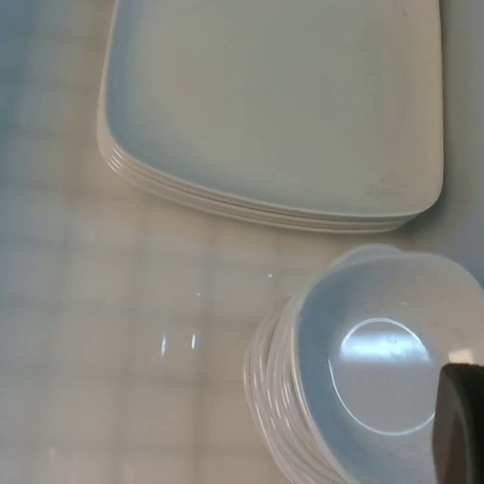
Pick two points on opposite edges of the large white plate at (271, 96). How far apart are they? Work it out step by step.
Real size: about 23.9 cm
Edges: (99, 108), (441, 108)
Size in the image = 441 - 99 = 342 px
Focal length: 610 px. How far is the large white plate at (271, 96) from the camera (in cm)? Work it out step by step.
Depth = focal length * real size / size in the image = 610 * 23.9 / 342 = 42.6 cm
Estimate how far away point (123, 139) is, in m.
0.363
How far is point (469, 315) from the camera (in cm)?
34.4
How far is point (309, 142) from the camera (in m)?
0.414
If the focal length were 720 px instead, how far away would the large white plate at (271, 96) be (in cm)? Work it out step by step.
Depth = focal length * real size / size in the image = 720 * 23.9 / 342 = 50.3 cm
